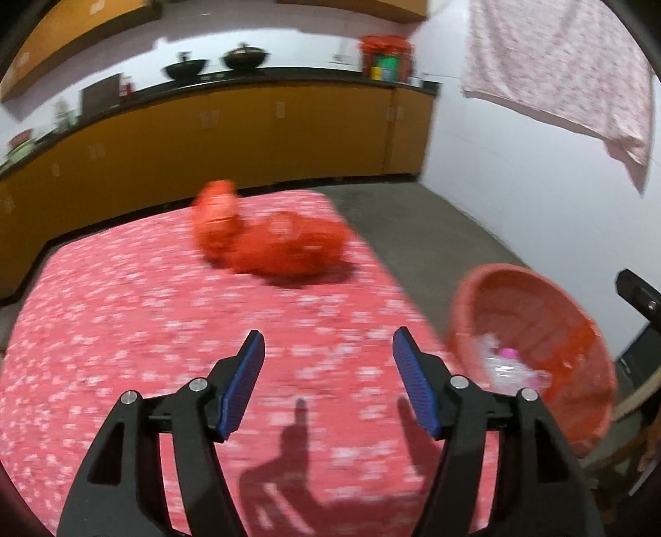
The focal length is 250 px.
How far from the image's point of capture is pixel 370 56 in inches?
56.96

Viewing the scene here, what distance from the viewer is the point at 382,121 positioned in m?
1.47

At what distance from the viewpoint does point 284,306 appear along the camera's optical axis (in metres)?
0.23

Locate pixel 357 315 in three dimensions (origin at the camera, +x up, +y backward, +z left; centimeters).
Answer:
(-4.1, -22.6, -2.3)

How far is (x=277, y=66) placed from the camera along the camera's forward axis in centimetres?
141.7

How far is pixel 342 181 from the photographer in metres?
1.77

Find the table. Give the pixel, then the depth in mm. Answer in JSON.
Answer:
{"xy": [124, 331], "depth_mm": 184}

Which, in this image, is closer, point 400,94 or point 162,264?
point 162,264

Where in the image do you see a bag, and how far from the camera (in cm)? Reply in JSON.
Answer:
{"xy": [273, 244], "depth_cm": 22.7}

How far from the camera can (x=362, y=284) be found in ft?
0.85

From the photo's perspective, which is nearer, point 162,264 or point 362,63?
point 162,264

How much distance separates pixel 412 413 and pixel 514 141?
151.2cm

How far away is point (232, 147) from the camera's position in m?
1.28

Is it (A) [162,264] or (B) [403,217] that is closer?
(A) [162,264]

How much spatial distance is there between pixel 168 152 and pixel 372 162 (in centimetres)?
133.1

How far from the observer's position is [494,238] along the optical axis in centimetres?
135.3

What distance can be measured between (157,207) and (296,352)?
64.55 inches

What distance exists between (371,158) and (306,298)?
1.64 meters

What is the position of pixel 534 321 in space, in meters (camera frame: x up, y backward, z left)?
(-0.083, -0.302, -0.323)
